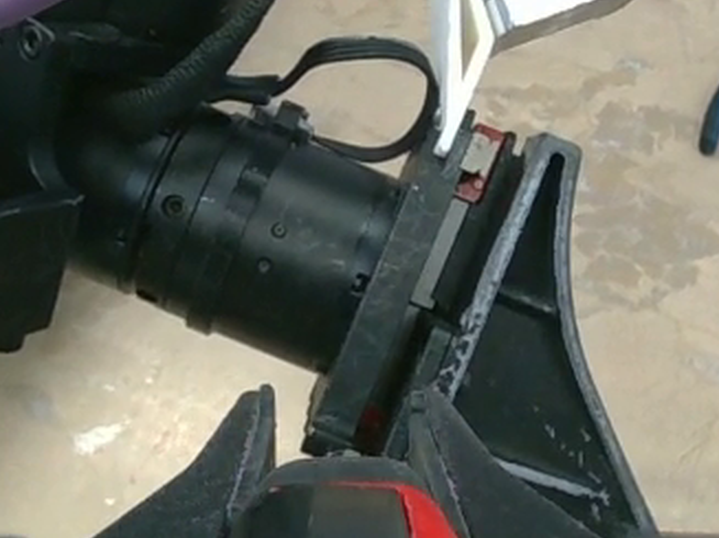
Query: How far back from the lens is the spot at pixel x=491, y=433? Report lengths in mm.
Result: about 231 millimetres
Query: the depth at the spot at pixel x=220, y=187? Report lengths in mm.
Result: about 231 millimetres
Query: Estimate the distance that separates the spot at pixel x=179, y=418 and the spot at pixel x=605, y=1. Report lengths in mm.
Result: about 330 millimetres
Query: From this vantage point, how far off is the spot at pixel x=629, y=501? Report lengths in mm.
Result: about 234 millimetres
